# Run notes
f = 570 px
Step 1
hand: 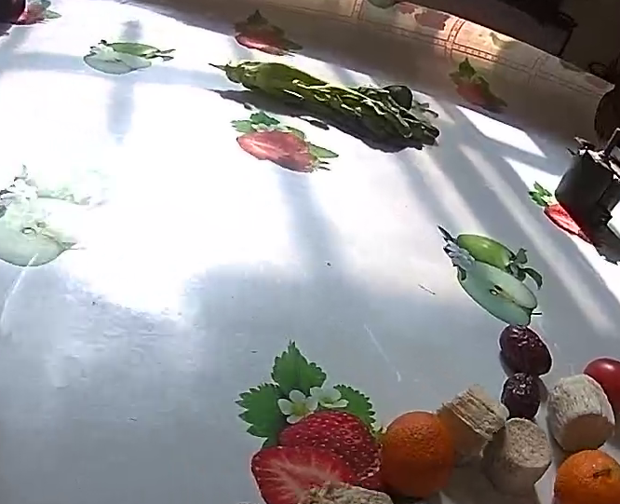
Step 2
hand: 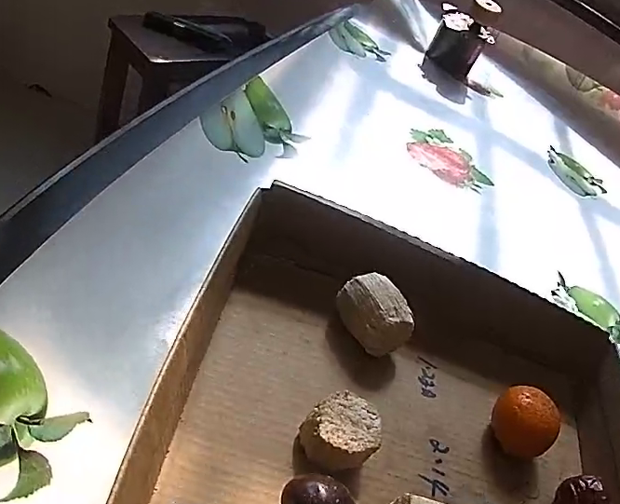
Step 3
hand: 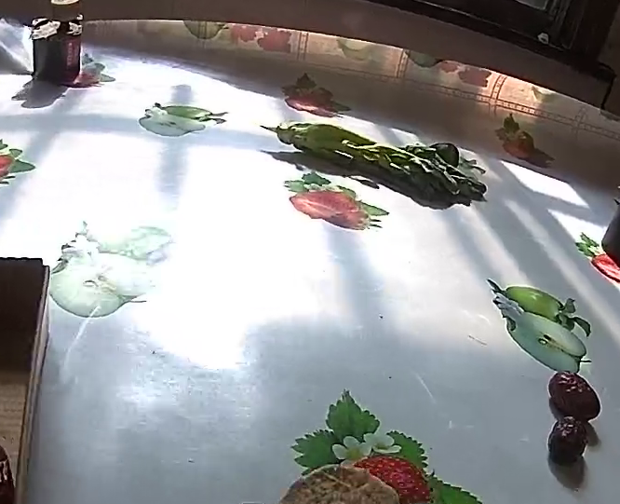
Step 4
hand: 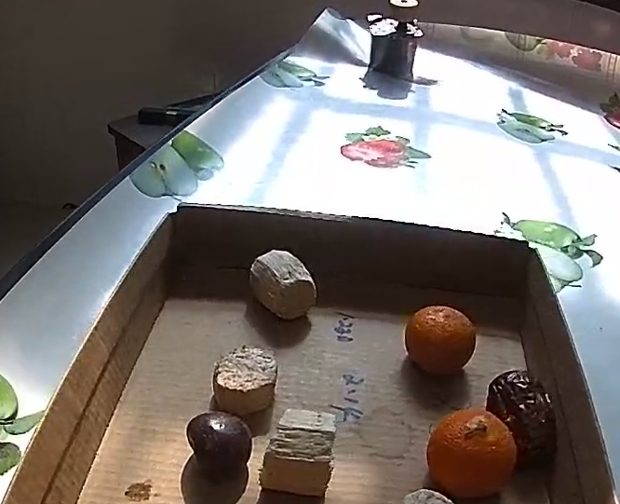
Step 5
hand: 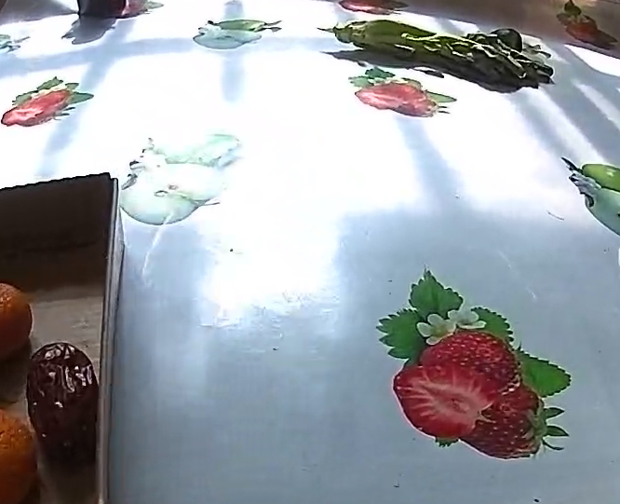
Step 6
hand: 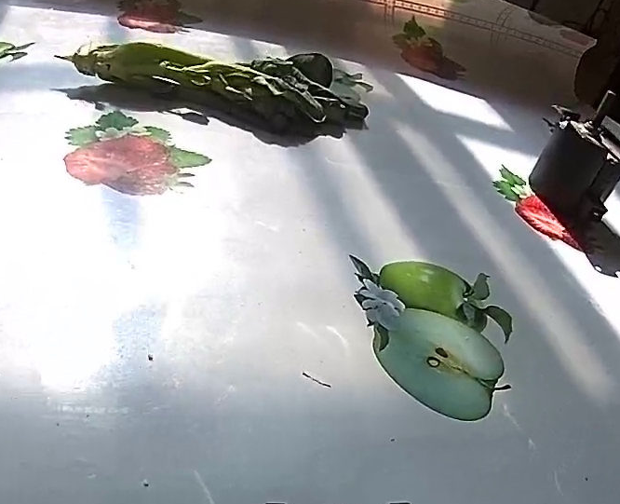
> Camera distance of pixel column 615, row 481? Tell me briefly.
I'd estimate 19.4 cm.
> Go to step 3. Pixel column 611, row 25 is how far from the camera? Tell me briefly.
Roughly 127.7 cm from the viewpoint.
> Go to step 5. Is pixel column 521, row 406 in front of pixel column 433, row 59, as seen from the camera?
Yes.
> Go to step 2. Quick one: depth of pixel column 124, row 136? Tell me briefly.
30.0 cm from the camera.
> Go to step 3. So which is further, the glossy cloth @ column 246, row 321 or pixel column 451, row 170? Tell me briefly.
Pixel column 451, row 170, by depth.
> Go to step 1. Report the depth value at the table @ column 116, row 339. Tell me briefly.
Roughly 22.8 cm.
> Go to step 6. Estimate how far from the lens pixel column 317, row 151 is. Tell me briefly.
I'd estimate 33.3 cm.
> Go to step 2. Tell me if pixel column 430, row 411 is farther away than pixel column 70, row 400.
Yes.
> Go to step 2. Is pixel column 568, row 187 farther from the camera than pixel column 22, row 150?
No.
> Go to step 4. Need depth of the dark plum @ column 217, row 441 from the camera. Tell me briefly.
About 20.3 cm from the camera.
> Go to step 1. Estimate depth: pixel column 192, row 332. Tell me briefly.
Close to 24.3 cm.
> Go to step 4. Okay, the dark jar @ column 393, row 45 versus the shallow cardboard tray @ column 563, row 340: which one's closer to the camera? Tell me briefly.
The shallow cardboard tray is closest.
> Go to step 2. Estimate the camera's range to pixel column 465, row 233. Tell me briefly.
The camera is 37.2 cm from pixel column 465, row 233.
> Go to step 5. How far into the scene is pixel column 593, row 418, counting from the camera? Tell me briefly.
20.0 cm or so.
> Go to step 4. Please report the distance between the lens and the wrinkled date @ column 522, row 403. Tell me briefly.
About 22.0 cm.
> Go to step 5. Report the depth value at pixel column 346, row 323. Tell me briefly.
Estimated at 23.4 cm.
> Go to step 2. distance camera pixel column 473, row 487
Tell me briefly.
Maybe 21.7 cm.
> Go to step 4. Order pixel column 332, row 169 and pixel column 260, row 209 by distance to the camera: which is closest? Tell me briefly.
It looks like pixel column 260, row 209 is nearer.
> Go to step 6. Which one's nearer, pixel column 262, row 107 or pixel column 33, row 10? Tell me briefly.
That's pixel column 262, row 107.
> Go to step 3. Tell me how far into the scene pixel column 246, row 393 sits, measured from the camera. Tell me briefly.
The camera is 24.4 cm from pixel column 246, row 393.
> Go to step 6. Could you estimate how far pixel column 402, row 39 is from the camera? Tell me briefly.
Pixel column 402, row 39 sits about 55.6 cm away.
